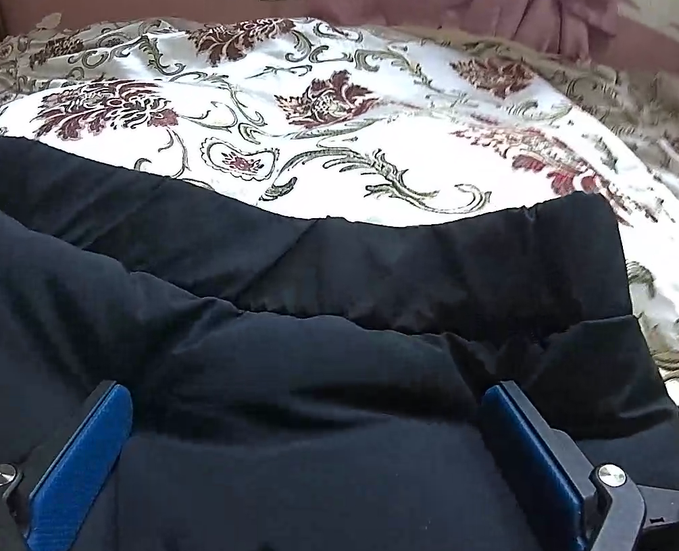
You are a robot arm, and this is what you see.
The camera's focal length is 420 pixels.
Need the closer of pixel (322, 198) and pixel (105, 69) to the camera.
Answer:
pixel (322, 198)
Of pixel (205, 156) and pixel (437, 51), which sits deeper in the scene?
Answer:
pixel (437, 51)
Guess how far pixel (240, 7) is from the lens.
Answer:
32.9 in
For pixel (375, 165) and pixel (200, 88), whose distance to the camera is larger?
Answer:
pixel (200, 88)
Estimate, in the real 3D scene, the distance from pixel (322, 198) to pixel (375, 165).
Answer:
1.7 in
